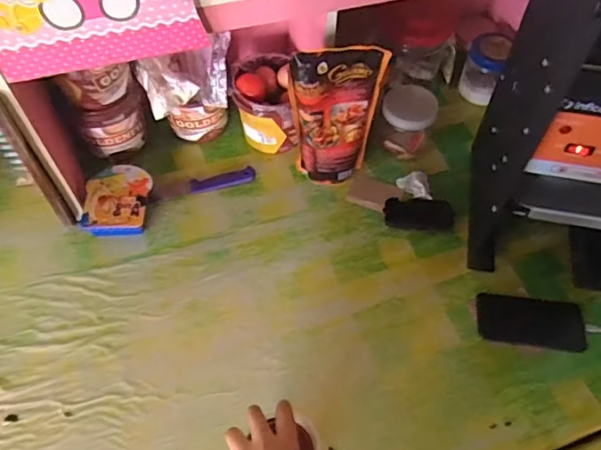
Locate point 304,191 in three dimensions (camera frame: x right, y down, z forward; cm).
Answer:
(0.7, -5.8, 90.0)

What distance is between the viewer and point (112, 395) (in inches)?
27.68

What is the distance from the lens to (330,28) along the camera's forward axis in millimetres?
747

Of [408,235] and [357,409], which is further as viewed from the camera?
[408,235]

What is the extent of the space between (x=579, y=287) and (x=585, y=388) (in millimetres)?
157

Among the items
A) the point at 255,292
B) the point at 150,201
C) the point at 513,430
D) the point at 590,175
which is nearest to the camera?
the point at 590,175

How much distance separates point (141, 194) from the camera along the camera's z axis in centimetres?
84.6

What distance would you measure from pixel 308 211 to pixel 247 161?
15.3 cm

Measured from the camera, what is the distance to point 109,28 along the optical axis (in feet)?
1.997

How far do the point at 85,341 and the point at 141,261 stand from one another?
144 mm

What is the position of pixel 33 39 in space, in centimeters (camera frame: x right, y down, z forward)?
(-29.7, -20.7, 59.3)

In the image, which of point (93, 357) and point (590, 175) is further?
point (93, 357)

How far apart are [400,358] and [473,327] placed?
11.8 cm

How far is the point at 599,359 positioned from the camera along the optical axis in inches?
28.53

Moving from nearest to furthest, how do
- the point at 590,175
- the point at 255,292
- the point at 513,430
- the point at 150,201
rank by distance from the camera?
the point at 590,175, the point at 513,430, the point at 255,292, the point at 150,201

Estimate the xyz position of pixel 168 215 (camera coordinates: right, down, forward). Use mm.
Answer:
(-218, -16, 875)

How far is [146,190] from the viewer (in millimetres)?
852

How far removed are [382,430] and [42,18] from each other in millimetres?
641

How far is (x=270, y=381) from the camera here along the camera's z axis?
0.724m

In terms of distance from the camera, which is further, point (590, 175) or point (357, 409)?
point (357, 409)

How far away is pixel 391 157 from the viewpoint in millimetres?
927

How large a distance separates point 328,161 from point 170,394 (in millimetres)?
426

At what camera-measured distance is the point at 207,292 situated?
2.637ft
